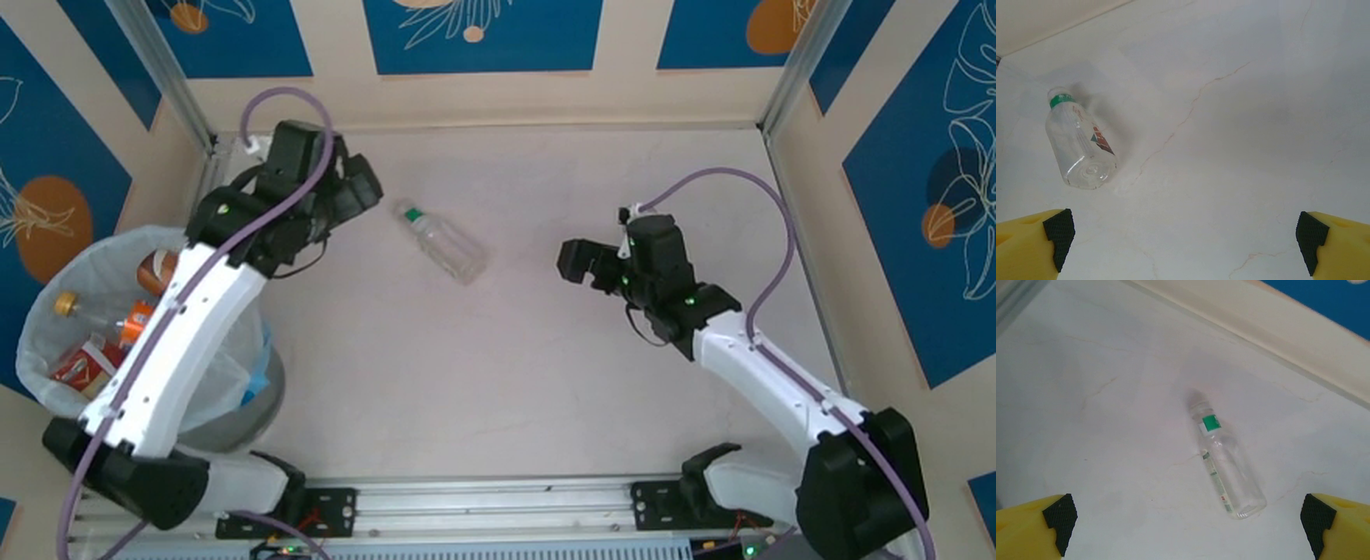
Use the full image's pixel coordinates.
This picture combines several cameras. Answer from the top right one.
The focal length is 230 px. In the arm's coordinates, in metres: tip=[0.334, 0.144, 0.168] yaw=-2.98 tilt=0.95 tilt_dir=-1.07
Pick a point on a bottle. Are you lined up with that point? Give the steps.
Bottle: pixel (1079, 142)
Going straight down, the gripper lands at: (1251, 231)
Error right in the picture ≈ -0.189 m
Error up in the picture ≈ 0.103 m
Picture right, in the arm's axes = (cos(yaw), sin(yaw)) = (cos(-2.98), sin(-2.98)) = (-0.987, -0.161)
Picture up, in the arm's axes = (-sin(yaw), cos(yaw)) = (0.161, -0.987)
Move = error right * picture right + error up * picture up = -0.189 * (-0.987, -0.161) + 0.103 * (0.161, -0.987) = (0.203, -0.071) m
Goal = tip + move = (0.334, 0.144) + (0.203, -0.071) = (0.537, 0.073) m
Length of the move = sqrt(0.203^2 + (-0.071)^2) = 0.215 m
Lined up (within 0.02 m)? 0.215 >= 0.02, so no
